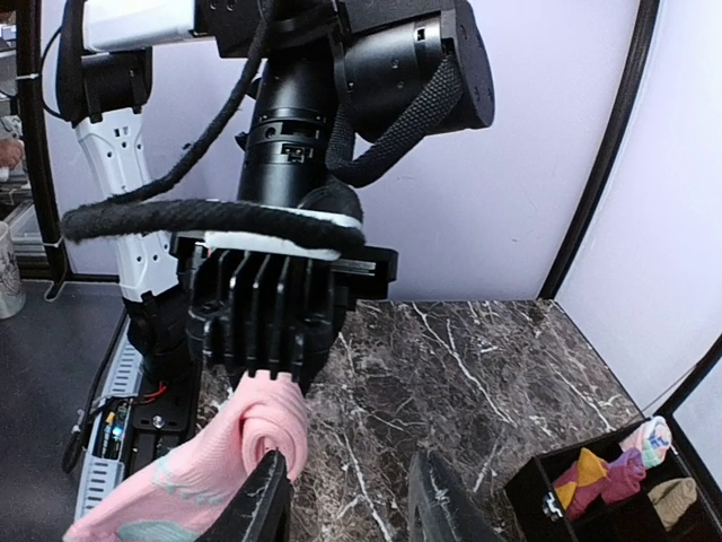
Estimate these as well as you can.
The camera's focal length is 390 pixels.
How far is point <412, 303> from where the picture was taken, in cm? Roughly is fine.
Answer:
70 cm
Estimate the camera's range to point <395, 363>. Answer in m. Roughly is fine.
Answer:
0.56 m
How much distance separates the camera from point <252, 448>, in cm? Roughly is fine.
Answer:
13 cm
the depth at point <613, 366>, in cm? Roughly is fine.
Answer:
63 cm
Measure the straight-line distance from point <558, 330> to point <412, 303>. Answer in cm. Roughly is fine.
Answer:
31 cm
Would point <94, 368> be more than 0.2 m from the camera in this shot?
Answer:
yes
